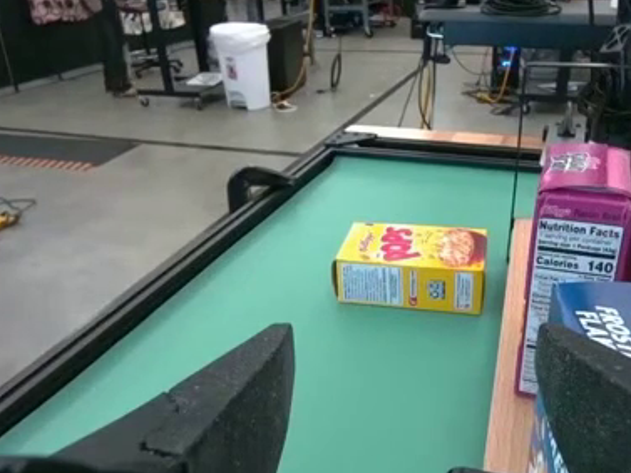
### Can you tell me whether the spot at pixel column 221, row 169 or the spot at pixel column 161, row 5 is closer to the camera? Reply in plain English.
The spot at pixel column 221, row 169 is closer to the camera.

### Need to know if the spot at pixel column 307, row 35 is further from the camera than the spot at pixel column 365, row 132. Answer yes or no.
Yes.

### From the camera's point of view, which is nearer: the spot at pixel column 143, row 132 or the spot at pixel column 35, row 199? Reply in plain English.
The nearer one is the spot at pixel column 35, row 199.

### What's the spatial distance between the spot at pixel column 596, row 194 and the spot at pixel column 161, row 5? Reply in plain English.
Somewhere around 3.73 metres.

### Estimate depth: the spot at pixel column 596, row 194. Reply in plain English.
About 0.22 metres.

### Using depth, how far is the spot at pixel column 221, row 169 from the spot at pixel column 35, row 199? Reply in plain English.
~0.82 metres

